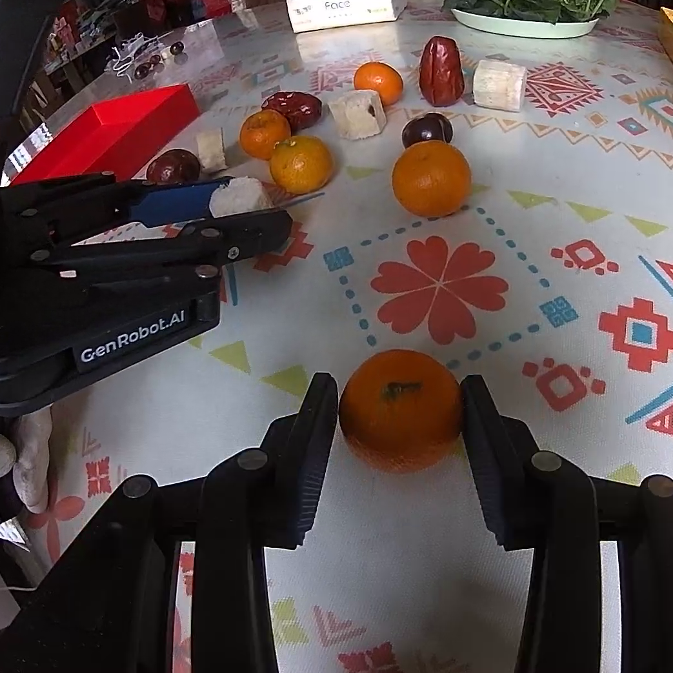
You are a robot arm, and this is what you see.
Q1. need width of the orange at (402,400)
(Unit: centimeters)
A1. 3.4

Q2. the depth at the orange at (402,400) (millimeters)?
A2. 101

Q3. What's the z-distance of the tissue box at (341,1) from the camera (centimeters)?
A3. 39.4

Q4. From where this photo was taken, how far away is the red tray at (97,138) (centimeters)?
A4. 36.1

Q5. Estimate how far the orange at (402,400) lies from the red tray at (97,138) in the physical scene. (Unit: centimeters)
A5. 49.4

